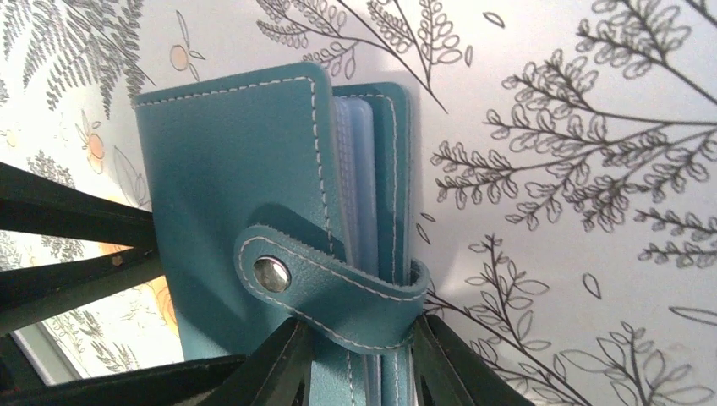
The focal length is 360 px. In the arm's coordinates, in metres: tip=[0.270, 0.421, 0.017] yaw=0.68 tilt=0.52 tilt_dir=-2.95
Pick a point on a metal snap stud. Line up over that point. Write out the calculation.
Metal snap stud: at (272, 274)
Going straight down, the gripper lands at: (367, 335)
Error right in the image ≈ -0.015 m
Error up in the image ≈ 0.021 m
Image right, in the arm's axes = (cos(yaw), sin(yaw)) = (cos(0.68), sin(0.68)) = (0.778, 0.629)
Image up, in the arm's axes = (-sin(yaw), cos(yaw)) = (-0.629, 0.778)
Move = error right × image right + error up × image up = -0.015 × (0.778, 0.629) + 0.021 × (-0.629, 0.778) = (-0.025, 0.007) m
Goal = tip + move = (0.270, 0.421) + (-0.025, 0.007) = (0.245, 0.428) m
Distance to move = √((-0.025)² + 0.007²) = 0.026 m
Lined up before moving (within 0.02 m)? 0.026 ≥ 0.02, so no
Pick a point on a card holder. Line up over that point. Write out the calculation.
Card holder: at (262, 164)
Going straight down, the gripper lands at: (367, 335)
Error right in the image ≈ -0.018 m
Error up in the image ≈ 0.046 m
Image right, in the arm's axes = (cos(yaw), sin(yaw)) = (cos(0.68), sin(0.68)) = (0.778, 0.629)
Image up, in the arm's axes = (-sin(yaw), cos(yaw)) = (-0.629, 0.778)
Move = error right × image right + error up × image up = -0.018 × (0.778, 0.629) + 0.046 × (-0.629, 0.778) = (-0.043, 0.024) m
Goal = tip + move = (0.270, 0.421) + (-0.043, 0.024) = (0.227, 0.445) m
Distance to move = √((-0.043)² + 0.024²) = 0.049 m
Lined up before moving (within 0.02 m)? 0.049 ≥ 0.02, so no
